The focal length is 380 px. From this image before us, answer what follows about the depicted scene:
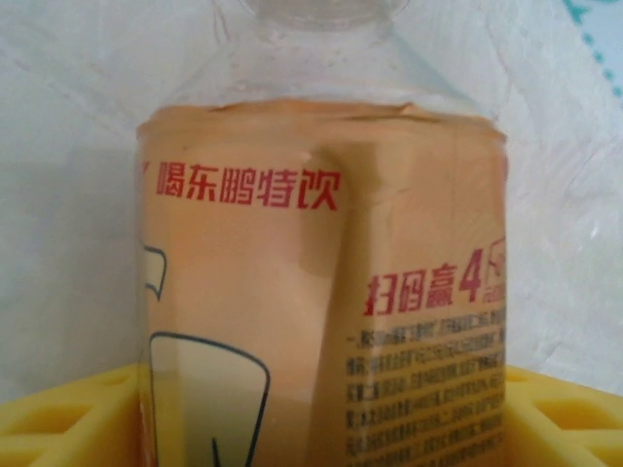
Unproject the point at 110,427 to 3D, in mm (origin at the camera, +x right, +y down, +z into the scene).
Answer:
(-34, 33, 65)

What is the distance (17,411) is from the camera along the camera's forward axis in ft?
0.22

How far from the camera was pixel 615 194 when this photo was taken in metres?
0.18

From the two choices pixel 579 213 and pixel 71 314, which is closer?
pixel 71 314

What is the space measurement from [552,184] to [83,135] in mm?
173

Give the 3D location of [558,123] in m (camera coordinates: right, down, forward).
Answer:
(0.106, -0.047, 0.159)

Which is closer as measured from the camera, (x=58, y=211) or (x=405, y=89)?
(x=58, y=211)

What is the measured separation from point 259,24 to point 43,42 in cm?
4.9

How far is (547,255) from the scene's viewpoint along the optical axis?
0.16 meters

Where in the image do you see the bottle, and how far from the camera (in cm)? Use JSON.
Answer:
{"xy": [321, 292], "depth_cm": 5.3}

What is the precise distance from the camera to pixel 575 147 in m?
0.17

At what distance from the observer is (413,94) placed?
121mm

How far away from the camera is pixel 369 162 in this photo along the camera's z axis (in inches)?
2.04

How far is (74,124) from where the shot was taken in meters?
0.08

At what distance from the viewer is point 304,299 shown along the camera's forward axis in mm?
53

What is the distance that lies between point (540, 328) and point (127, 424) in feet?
0.55

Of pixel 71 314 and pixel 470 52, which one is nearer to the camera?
pixel 71 314

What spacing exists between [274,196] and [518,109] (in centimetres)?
13.5
